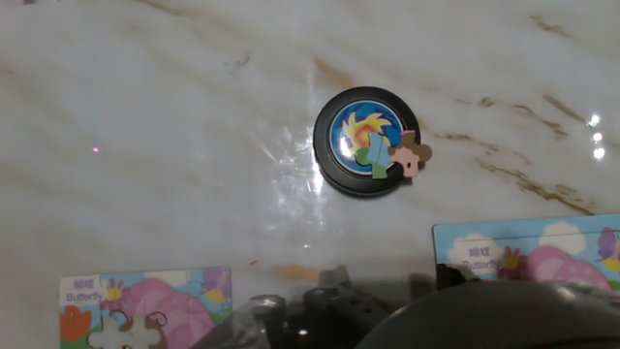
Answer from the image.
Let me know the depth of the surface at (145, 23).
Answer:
approx. 33.4 centimeters
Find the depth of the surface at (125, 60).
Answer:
approx. 33.1 centimeters
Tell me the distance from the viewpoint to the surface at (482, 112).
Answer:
approx. 32.5 centimeters
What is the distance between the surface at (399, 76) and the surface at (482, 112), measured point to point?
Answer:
approx. 6.7 centimeters
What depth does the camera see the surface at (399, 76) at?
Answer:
approx. 32.8 centimeters
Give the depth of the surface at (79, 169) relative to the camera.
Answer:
approx. 32.3 centimeters
